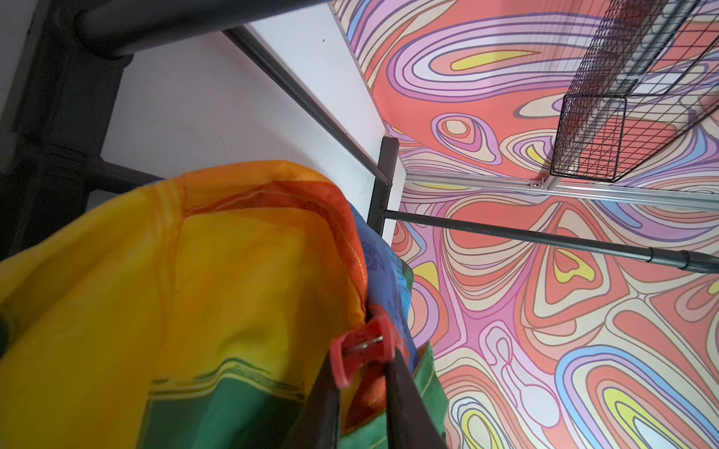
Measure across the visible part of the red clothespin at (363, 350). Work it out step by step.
Real size ≈ 2.2 cm
Edges: (331, 368), (392, 335)
Size in the image = √((392 - 331)² + (368 - 335)²) = 69 px
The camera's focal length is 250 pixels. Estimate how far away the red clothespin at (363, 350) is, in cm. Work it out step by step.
Distance from the camera = focal length · real size / size in the image = 250 · 2.2 / 69 = 8.0 cm
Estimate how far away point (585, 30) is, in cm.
39.2
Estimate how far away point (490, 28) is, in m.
0.424
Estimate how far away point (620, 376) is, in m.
0.629
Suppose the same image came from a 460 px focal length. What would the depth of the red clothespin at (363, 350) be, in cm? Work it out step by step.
Distance from the camera = focal length · real size / size in the image = 460 · 2.2 / 69 = 14.7 cm
